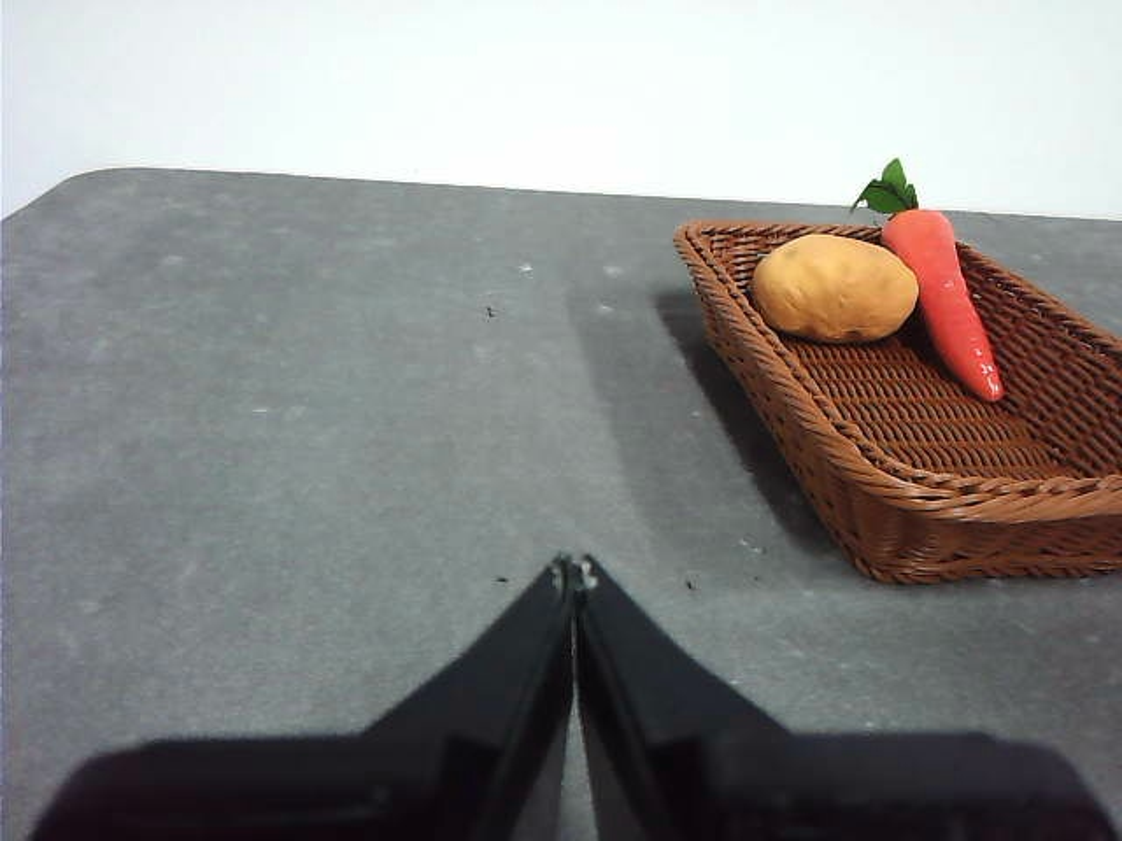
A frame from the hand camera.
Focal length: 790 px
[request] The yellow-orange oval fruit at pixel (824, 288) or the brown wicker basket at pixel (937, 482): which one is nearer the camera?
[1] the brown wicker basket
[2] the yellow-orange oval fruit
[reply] [1]
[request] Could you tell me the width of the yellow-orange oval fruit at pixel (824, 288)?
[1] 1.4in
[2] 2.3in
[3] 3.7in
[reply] [2]
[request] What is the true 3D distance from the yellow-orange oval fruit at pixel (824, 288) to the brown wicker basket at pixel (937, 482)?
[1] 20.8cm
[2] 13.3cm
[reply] [1]
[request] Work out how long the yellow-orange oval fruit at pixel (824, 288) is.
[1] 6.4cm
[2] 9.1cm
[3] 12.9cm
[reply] [2]
